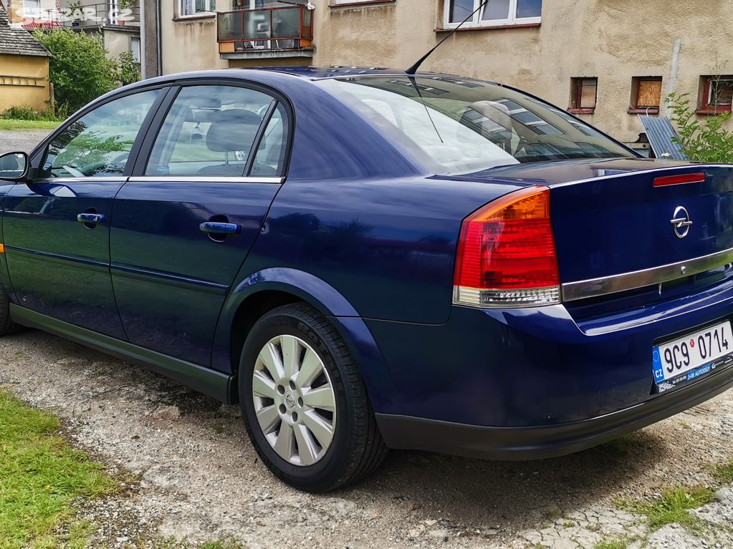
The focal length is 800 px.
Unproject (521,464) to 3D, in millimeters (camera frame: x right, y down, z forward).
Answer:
(621, 761, 3205)

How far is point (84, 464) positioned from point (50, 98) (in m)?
32.4

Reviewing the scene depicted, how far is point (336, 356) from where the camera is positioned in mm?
2762

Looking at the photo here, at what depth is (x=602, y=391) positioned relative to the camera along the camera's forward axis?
2459 mm

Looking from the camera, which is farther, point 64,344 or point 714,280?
point 64,344

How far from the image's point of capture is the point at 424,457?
3.29m

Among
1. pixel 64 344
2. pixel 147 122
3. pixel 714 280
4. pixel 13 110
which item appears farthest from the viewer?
pixel 13 110

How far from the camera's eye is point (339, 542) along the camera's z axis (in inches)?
104

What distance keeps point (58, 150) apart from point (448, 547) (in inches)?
122

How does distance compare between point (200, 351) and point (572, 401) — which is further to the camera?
point (200, 351)

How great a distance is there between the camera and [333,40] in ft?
55.3

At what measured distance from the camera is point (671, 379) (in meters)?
2.66

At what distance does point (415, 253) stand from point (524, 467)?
1167mm

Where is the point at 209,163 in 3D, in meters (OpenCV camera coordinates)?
(-0.67, -0.48, 3.44)

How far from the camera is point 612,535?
2.65 meters

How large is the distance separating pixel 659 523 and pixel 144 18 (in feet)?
69.9

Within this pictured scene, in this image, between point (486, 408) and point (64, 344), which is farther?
point (64, 344)

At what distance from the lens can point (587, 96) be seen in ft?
42.8

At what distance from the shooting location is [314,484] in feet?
9.60

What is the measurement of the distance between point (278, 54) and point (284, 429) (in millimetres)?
16539

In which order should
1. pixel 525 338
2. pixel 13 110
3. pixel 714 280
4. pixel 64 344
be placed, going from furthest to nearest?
pixel 13 110 → pixel 64 344 → pixel 714 280 → pixel 525 338

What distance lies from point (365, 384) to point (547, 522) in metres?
0.78

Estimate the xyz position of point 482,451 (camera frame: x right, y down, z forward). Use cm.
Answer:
(36, 55, 251)
